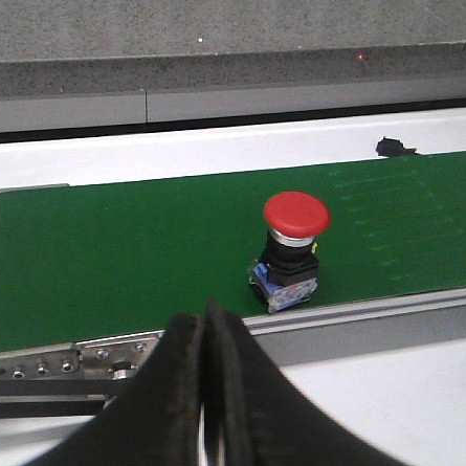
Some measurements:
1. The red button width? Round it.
About 4 centimetres.
